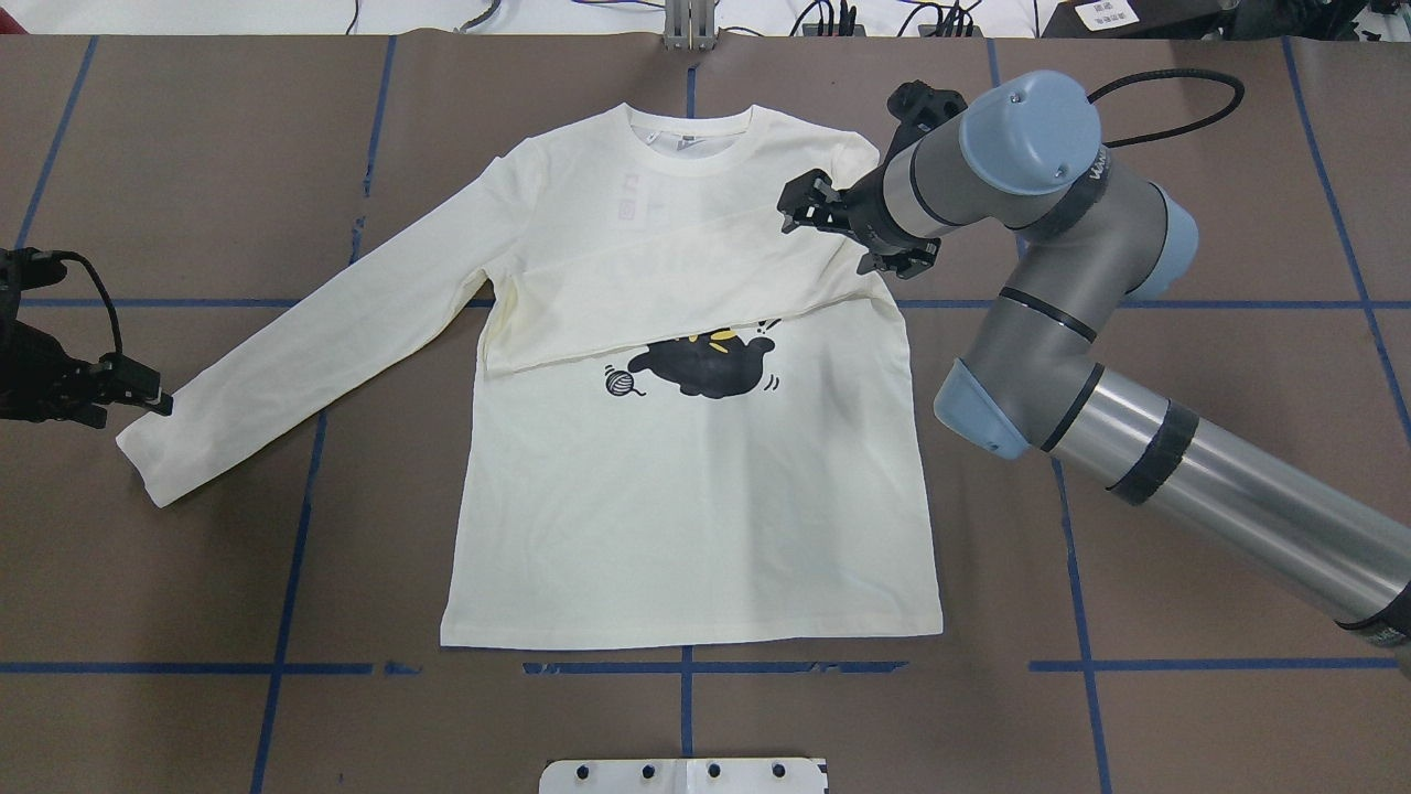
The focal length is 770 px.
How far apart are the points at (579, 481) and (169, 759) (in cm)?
45.3
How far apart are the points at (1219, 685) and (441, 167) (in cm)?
103.7
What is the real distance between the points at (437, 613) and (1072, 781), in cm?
63.3
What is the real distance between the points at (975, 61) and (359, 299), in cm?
84.3
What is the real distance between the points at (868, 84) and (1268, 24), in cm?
64.3
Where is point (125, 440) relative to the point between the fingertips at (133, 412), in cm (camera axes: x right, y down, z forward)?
-2.8, 3.0, 2.4
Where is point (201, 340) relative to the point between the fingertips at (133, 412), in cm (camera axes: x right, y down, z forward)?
2.2, -8.1, 7.3
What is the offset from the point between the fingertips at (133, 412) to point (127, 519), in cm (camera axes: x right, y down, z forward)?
-0.7, 11.1, 0.1
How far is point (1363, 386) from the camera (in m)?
0.88
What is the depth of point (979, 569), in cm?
79.4
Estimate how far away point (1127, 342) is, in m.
0.89
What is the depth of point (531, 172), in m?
0.95
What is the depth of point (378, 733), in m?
0.73
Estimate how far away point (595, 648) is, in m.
0.76
